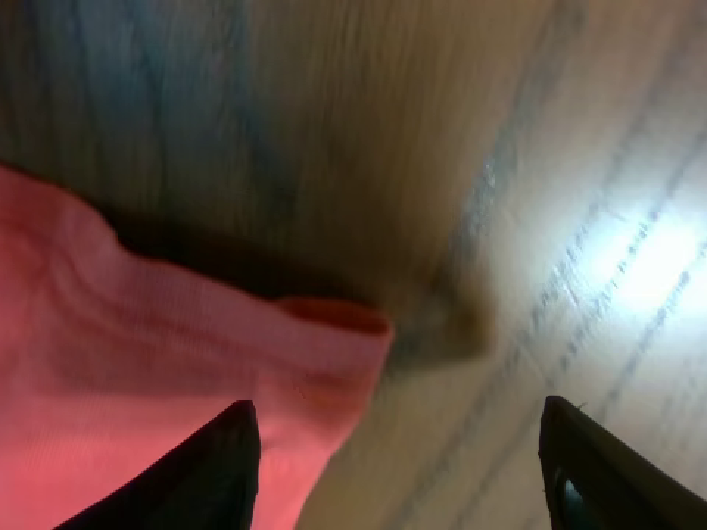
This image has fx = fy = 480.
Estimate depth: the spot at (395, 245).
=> ~10.3 cm
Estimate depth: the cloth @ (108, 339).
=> ~10.8 cm
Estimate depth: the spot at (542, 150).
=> ~9.2 cm
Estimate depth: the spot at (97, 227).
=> ~10.4 cm
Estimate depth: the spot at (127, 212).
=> ~10.7 cm
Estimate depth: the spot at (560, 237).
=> ~9.9 cm
